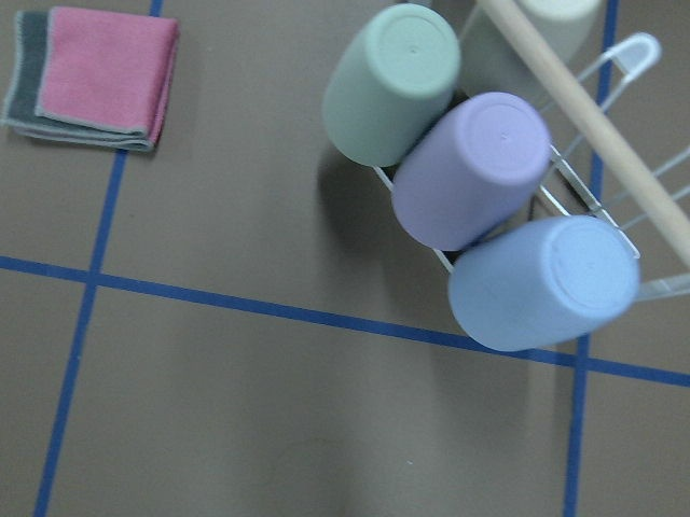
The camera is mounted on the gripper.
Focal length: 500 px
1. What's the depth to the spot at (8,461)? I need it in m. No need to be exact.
Its depth is about 0.39 meters.
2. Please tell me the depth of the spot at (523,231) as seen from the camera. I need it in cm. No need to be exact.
Roughly 27 centimeters from the viewpoint.
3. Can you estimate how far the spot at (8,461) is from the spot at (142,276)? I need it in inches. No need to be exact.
They're about 7 inches apart.
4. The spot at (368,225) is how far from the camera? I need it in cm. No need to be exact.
Approximately 41 centimeters.
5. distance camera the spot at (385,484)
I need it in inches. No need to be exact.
Around 15 inches.
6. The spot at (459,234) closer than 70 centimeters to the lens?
Yes
